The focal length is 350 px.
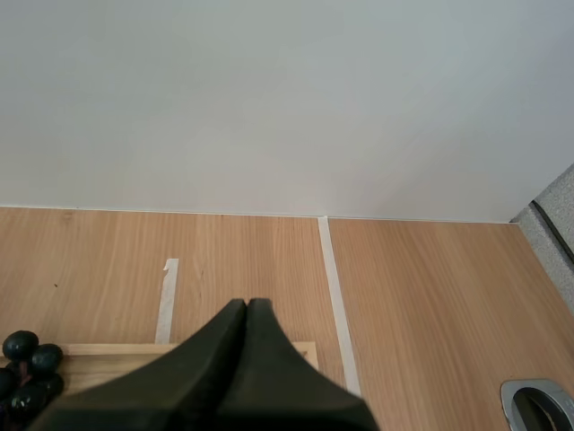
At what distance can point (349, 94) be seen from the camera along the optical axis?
287 millimetres

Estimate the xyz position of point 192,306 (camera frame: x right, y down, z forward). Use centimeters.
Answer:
(-9.0, 8.2, 32.4)

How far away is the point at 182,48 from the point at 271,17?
67 mm

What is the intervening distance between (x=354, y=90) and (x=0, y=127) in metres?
0.29

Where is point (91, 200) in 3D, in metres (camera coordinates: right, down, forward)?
(-0.208, -0.019, 0.362)

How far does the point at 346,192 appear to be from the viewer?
38.5 centimetres

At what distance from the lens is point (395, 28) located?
0.25 m

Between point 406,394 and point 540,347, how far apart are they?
163 millimetres

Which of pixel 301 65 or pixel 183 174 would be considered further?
pixel 183 174

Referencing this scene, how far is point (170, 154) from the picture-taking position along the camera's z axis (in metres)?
0.32

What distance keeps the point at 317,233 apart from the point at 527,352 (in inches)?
9.70

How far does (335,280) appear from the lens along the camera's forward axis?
0.36 meters

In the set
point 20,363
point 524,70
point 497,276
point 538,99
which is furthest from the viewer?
point 497,276

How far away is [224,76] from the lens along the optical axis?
265 millimetres

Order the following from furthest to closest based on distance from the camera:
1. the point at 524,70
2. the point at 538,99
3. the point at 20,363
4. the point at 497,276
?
the point at 497,276
the point at 538,99
the point at 524,70
the point at 20,363

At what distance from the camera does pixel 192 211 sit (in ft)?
1.27

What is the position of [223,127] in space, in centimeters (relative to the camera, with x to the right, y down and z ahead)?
(-5.7, -8.0, 30.4)

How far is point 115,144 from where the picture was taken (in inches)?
12.08

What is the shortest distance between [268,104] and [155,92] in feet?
0.29

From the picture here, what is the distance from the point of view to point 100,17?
0.22 m

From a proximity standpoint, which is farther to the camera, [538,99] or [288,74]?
[538,99]

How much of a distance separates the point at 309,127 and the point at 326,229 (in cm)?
13.5

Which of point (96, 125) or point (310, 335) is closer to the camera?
point (96, 125)
